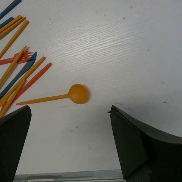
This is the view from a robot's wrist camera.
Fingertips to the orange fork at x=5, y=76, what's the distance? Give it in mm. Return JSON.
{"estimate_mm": 249}
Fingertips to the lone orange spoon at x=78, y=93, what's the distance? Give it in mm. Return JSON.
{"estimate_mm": 150}
